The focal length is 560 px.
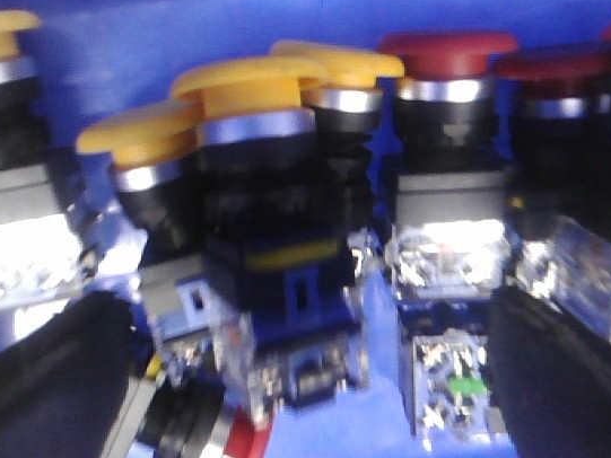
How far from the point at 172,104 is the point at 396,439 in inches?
5.71

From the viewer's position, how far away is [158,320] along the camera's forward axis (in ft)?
0.469

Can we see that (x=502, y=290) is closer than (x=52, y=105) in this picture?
Yes

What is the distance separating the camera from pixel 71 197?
143mm

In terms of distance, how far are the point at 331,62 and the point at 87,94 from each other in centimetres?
7.4

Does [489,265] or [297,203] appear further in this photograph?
[489,265]

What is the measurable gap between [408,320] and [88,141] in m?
0.103

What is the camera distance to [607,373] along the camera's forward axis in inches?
3.18

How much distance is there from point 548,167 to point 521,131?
0.013 metres

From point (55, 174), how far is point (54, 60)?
1.60 inches

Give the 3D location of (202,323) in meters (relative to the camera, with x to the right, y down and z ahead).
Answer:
(-0.026, 0.024, 0.144)

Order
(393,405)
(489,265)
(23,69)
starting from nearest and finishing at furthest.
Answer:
(23,69) < (489,265) < (393,405)

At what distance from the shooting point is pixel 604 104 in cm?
14.5

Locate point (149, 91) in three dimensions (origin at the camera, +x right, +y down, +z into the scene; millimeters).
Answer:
(-46, -40, 162)

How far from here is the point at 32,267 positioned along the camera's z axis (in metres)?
0.143

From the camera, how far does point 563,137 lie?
5.83 inches

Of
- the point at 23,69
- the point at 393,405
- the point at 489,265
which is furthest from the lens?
the point at 393,405

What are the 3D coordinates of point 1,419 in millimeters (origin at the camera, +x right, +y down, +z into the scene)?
(-39, 24, 73)

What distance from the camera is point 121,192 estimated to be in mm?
135

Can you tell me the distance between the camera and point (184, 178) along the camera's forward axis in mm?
135

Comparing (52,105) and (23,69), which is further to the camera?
(52,105)

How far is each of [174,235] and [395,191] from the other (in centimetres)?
5.8

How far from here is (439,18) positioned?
6.50 inches
